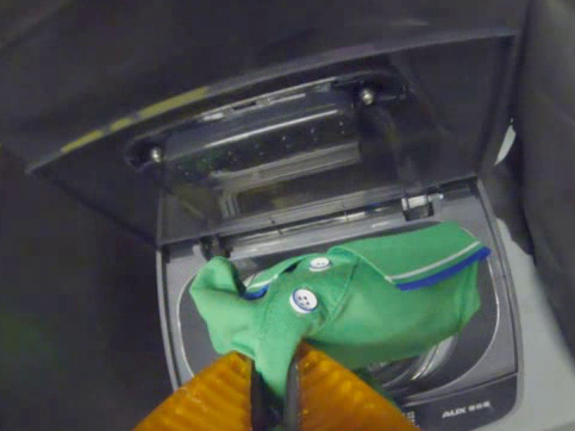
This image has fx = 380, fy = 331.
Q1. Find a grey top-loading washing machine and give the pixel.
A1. 500,356

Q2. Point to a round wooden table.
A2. This photo doesn't show any round wooden table.

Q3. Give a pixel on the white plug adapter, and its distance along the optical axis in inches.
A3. I'd need a view that shows the white plug adapter, and this one doesn't.

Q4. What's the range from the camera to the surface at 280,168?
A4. 11.9 in

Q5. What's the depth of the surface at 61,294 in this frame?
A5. 13.8 in

